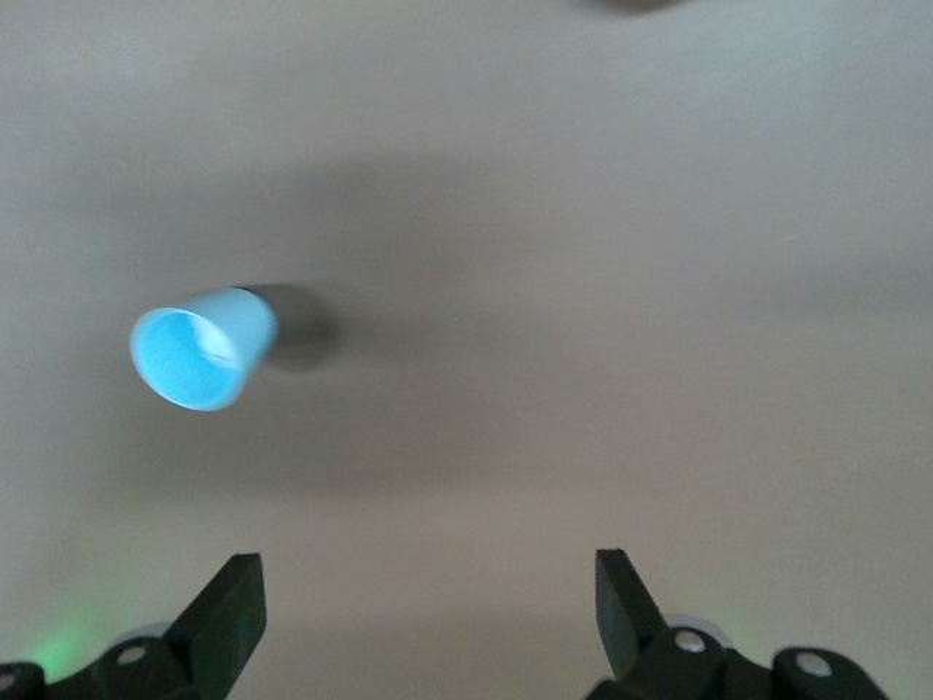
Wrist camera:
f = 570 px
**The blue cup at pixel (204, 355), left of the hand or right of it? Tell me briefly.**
My answer: left.

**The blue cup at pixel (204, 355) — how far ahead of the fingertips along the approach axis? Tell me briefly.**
27.7 cm or so.

